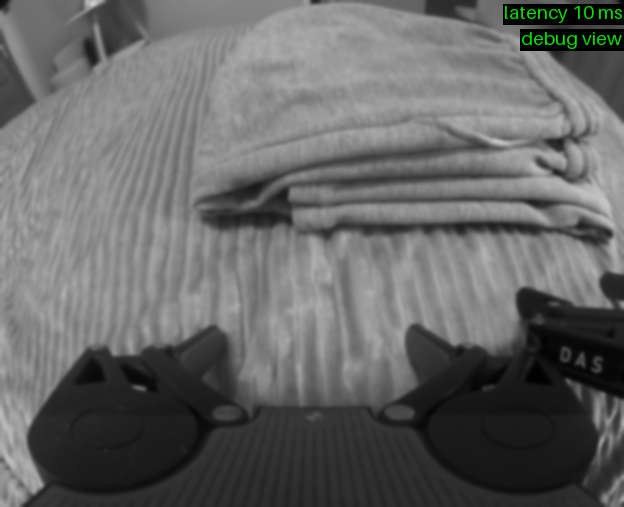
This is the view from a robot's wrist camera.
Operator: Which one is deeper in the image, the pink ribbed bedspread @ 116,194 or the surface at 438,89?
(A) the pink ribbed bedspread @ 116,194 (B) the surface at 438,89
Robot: (A)
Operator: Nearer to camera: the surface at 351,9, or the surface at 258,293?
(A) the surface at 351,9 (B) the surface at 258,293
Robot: (B)
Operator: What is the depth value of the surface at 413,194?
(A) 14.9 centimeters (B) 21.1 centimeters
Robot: (A)
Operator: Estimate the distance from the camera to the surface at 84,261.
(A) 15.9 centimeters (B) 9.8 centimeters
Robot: (A)
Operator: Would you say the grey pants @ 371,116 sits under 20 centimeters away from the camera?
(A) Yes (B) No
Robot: (A)
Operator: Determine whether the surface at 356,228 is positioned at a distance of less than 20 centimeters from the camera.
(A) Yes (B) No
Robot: (A)
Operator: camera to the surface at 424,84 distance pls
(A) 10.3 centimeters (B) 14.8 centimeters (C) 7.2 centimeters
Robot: (B)
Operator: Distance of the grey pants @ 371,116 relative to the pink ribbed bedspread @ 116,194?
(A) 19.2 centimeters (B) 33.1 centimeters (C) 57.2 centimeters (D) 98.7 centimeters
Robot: (A)
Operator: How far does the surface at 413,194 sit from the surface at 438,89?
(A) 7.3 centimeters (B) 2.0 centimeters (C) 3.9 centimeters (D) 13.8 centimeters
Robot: (A)
